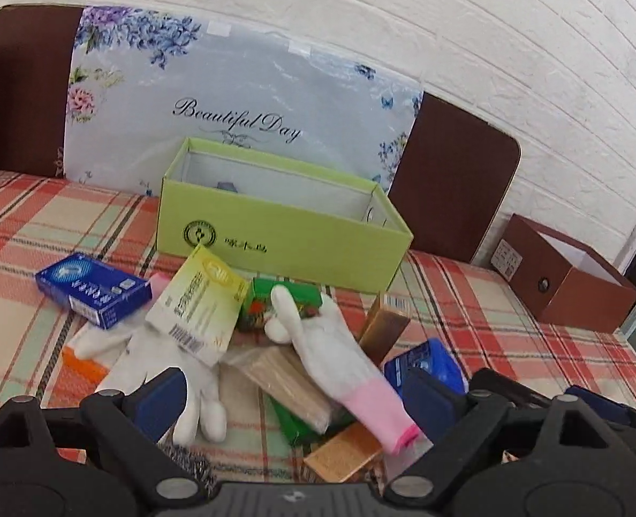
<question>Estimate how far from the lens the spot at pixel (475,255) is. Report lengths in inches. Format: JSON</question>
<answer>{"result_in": 26.6}</answer>
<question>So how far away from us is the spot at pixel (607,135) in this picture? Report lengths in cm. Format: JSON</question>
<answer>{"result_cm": 61.6}</answer>
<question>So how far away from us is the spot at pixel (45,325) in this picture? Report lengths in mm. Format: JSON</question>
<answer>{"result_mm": 273}</answer>
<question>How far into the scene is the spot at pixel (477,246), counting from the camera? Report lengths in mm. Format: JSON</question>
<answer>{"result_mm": 668}</answer>
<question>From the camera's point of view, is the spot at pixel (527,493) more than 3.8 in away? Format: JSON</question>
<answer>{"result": false}</answer>
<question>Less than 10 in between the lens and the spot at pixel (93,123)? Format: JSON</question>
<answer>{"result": false}</answer>
